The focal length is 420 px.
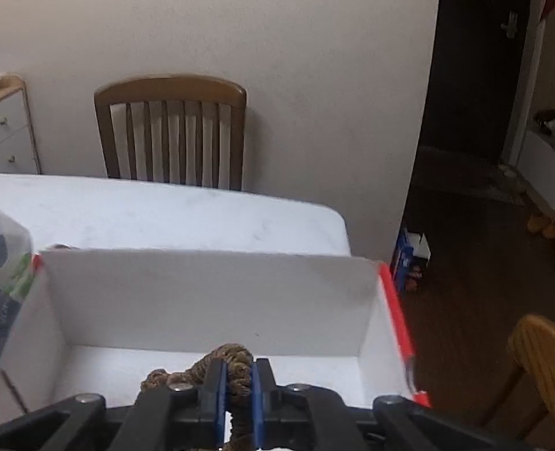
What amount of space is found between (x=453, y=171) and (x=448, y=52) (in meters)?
0.783

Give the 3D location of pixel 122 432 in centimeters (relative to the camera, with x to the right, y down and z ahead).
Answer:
(-2.8, 3.8, 6.9)

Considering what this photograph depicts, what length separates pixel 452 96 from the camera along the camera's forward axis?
103.24 inches

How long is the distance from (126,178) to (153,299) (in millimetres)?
1071

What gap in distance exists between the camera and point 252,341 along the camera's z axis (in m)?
0.363

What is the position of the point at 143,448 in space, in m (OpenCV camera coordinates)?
(-0.023, 0.038, 0.064)

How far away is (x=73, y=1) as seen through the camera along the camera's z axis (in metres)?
1.082

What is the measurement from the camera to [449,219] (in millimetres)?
2145

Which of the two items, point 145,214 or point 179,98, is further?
point 179,98

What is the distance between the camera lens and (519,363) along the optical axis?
42.5 centimetres

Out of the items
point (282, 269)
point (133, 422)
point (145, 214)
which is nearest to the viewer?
point (133, 422)

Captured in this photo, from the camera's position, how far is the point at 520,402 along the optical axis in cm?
114.5

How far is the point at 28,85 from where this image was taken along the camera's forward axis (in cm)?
123.0

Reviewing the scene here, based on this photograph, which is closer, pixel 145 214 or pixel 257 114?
pixel 145 214

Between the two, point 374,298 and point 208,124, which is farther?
point 208,124

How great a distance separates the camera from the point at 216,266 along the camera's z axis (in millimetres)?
323

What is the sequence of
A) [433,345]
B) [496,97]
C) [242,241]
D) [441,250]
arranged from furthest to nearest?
[496,97] > [441,250] > [433,345] > [242,241]

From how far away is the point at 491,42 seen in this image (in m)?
2.421

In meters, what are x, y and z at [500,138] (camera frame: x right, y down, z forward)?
(1.610, -0.656, 2.752)

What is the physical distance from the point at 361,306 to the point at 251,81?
1.010m

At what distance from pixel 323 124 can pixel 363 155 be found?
16.2cm

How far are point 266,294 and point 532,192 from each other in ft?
8.719

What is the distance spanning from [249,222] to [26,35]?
115.4cm
